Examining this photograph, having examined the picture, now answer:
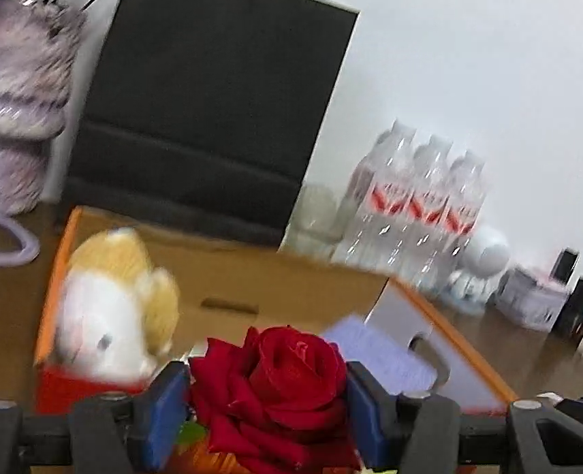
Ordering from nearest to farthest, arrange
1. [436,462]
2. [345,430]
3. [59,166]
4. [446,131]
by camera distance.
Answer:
[436,462] → [345,430] → [59,166] → [446,131]

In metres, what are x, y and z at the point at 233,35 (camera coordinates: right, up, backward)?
(-0.059, 0.214, -0.509)

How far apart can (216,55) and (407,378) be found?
0.370 metres

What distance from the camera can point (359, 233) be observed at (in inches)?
27.21

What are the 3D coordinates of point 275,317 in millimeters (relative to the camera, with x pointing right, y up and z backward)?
(-16, -81, -513)

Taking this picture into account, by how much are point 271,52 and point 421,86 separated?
0.261m

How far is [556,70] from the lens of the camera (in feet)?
2.353

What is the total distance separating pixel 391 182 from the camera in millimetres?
666

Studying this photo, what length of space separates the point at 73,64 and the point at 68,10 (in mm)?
99

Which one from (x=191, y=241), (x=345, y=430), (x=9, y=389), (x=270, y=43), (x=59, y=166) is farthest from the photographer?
(x=59, y=166)

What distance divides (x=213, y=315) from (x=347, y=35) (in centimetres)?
32.5

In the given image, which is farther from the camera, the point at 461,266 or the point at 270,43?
the point at 461,266

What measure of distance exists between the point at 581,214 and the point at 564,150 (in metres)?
0.137

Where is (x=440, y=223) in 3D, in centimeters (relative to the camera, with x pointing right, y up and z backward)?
(21.3, 1.9, -70.4)

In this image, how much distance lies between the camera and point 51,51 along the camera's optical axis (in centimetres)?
46.1

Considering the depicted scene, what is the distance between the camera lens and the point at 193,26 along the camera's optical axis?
497 mm

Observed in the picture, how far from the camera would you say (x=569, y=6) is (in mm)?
682

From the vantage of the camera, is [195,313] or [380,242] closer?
[195,313]

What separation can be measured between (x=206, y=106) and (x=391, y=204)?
285 millimetres

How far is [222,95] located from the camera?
523 millimetres

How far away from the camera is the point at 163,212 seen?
54.8 centimetres

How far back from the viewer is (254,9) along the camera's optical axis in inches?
19.94

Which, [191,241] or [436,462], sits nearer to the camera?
[436,462]
